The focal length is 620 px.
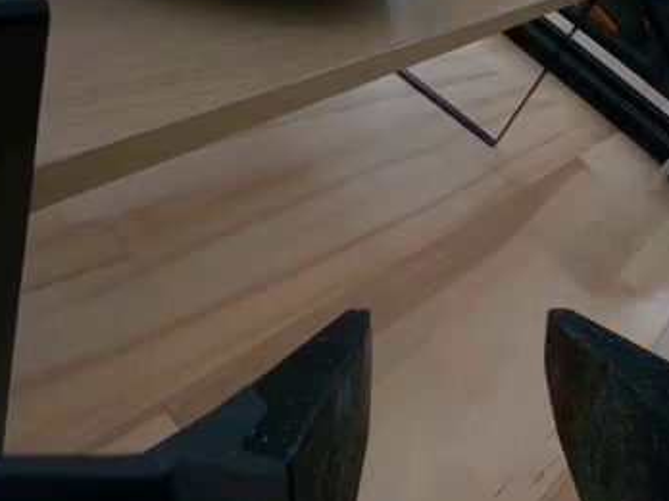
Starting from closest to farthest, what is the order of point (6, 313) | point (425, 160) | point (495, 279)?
point (6, 313) → point (495, 279) → point (425, 160)

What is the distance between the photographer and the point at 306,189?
1.229 ft

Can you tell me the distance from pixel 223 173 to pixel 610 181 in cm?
36.1

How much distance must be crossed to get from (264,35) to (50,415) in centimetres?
15.9

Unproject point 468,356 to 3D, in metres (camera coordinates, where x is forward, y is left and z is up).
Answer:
(0.334, -0.073, -0.057)

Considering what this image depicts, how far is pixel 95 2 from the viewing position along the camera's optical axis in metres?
0.152

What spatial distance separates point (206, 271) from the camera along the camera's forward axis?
30.8 cm

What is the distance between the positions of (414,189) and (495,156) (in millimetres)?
111

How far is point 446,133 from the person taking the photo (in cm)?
48.3

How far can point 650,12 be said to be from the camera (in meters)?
2.540

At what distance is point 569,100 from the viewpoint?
0.630 meters

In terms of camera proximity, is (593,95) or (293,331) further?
(593,95)

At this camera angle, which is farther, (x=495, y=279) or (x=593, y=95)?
(x=593, y=95)

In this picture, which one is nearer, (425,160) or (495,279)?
(495,279)

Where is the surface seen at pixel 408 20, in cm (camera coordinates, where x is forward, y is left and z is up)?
(22.0, -2.7, 8.3)

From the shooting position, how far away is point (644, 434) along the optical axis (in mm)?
69

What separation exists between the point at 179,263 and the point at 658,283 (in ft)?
1.166

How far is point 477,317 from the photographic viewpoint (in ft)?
1.169

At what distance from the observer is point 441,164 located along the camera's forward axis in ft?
1.472

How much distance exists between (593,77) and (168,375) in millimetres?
575

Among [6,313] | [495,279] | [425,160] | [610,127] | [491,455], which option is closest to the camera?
[6,313]

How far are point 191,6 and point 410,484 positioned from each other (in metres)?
0.209

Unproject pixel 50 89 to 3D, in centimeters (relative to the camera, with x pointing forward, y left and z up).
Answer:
(13.0, 5.6, 3.2)
